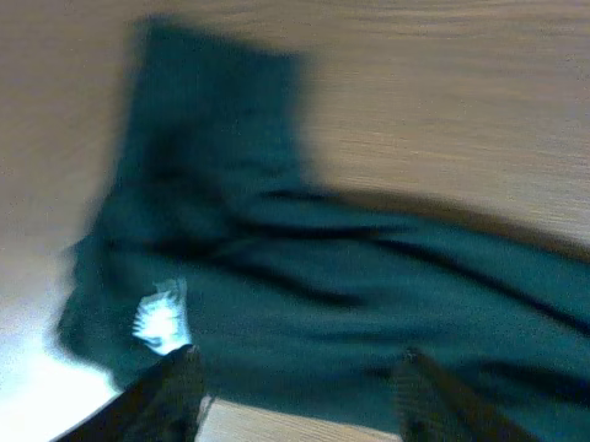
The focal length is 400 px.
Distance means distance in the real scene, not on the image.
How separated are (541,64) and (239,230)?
193 millimetres

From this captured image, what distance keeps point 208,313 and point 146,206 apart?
8.4 cm

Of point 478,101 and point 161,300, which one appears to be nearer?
point 478,101

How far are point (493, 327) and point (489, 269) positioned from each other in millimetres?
32

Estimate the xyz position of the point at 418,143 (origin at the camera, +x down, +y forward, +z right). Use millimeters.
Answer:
(-45, 229, 71)

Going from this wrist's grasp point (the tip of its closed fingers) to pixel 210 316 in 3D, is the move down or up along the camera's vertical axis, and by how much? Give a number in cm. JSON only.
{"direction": "down", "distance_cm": 2.1}

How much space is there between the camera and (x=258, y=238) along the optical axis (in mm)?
248

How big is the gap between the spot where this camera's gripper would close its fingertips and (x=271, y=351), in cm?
15.1

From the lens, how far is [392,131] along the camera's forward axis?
23.3 cm

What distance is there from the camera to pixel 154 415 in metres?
0.067

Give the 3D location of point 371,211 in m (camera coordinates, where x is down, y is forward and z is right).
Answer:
(-0.005, 0.233, 0.045)

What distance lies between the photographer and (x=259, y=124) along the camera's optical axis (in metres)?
0.257

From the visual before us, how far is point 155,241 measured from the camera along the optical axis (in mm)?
251

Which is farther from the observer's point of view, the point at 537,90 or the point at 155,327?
the point at 155,327

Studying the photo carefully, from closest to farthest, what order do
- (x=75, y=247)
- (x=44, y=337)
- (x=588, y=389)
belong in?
(x=588, y=389) < (x=75, y=247) < (x=44, y=337)

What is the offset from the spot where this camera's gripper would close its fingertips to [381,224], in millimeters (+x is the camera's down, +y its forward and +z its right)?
(-33, 134, 50)

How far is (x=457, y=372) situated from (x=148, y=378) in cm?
19.8

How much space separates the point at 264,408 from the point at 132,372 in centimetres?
8.8

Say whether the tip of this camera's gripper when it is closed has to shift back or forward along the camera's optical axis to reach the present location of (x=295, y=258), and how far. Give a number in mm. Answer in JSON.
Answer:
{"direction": "forward", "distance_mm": 143}

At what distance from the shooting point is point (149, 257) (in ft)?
0.802

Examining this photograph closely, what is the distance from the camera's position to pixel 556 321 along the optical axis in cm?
20.9

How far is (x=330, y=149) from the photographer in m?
0.245

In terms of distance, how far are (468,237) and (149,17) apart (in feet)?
0.855

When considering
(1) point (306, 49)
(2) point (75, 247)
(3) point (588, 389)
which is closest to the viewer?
(3) point (588, 389)

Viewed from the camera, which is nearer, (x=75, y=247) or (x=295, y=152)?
(x=295, y=152)

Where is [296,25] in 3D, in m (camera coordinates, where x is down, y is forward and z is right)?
(-0.123, 0.249, 0.001)

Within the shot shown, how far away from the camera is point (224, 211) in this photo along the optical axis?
25.6 cm
